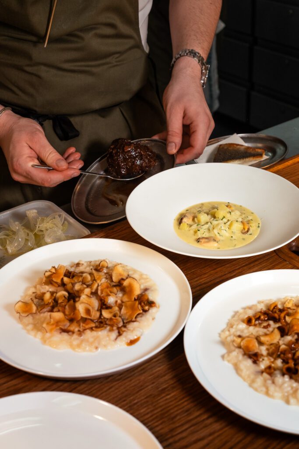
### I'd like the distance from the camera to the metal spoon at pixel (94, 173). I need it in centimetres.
That's 107.8 centimetres.

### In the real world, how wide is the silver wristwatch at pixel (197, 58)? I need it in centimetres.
That'd be about 6.2 centimetres.

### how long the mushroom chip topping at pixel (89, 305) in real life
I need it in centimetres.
It's about 15.8 centimetres long.

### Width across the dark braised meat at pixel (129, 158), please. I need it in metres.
My estimate is 0.074 metres.

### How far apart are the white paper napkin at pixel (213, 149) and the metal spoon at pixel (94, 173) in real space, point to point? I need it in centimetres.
Estimated: 26.7 centimetres.

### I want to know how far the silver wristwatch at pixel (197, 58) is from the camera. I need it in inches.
It's roughly 48.2 inches from the lens.

